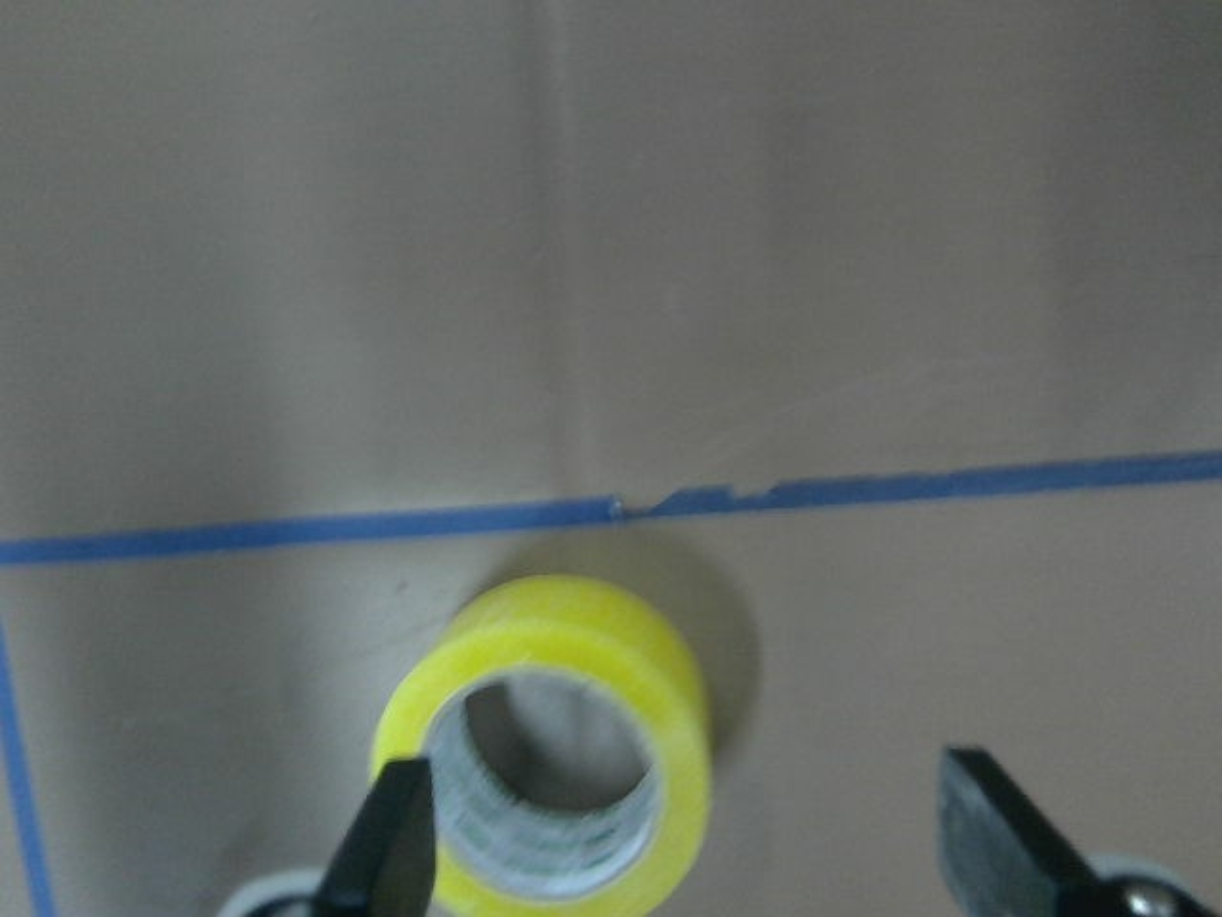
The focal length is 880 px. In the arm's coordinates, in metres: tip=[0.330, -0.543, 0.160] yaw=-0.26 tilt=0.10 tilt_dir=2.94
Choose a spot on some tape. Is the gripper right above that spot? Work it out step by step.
Tape: pixel (516, 858)
Where the gripper would land: (695, 578)
Offset right in the picture ≈ -0.062 m
Offset up in the picture ≈ -0.093 m
Picture right, in the arm's axes = (cos(yaw), sin(yaw)) = (cos(-0.26), sin(-0.26)) = (0.966, -0.257)
Picture up, in the arm's axes = (-sin(yaw), cos(yaw)) = (0.257, 0.966)
Move = offset right * picture right + offset up * picture up = -0.062 * (0.966, -0.257) + (-0.093) * (0.257, 0.966) = (-0.084, -0.074) m
Goal = tip + move = (0.330, -0.543) + (-0.084, -0.074) = (0.246, -0.617) m
Length of the move = sqrt((-0.084)^2 + (-0.074)^2) = 0.112 m
Lined up (within 0.02 m)? 0.112 >= 0.02, so no
